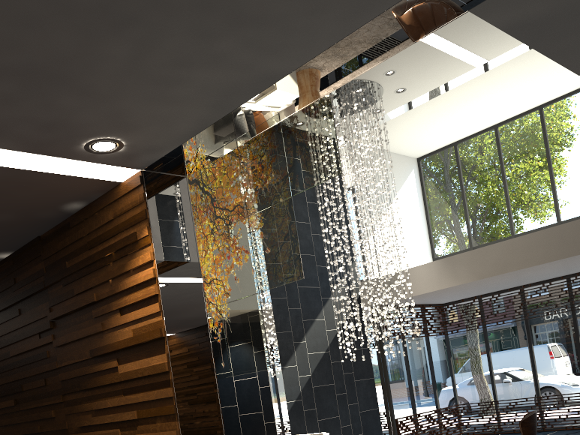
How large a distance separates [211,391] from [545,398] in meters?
10.2

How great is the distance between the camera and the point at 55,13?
2.27m

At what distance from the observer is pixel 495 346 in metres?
12.8

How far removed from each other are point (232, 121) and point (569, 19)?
1473mm

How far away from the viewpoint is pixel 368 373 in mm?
11446

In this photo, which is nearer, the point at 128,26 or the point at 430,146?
the point at 128,26

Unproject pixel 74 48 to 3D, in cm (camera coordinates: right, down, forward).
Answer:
(-77, -58, 248)

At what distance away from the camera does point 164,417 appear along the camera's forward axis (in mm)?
3401

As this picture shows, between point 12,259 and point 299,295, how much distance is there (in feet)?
21.0

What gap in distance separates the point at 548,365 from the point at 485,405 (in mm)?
1477

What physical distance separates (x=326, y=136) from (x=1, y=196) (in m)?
2.01

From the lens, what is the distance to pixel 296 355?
33.7ft

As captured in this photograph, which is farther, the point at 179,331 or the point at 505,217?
the point at 505,217

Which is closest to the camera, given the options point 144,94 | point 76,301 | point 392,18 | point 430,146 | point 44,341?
point 392,18

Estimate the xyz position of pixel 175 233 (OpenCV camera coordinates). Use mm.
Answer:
(-646, 90, 3709)

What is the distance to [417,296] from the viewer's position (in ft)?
38.2

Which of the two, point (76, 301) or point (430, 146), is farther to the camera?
point (430, 146)

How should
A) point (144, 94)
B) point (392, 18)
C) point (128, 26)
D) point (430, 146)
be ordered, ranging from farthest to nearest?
point (430, 146) > point (144, 94) > point (392, 18) > point (128, 26)

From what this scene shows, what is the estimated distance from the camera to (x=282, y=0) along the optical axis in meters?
2.44

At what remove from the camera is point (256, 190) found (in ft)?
15.8

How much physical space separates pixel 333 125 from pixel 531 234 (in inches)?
267

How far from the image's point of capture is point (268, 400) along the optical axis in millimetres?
9681

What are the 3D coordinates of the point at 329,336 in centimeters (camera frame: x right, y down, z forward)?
(69, 200, 1099)
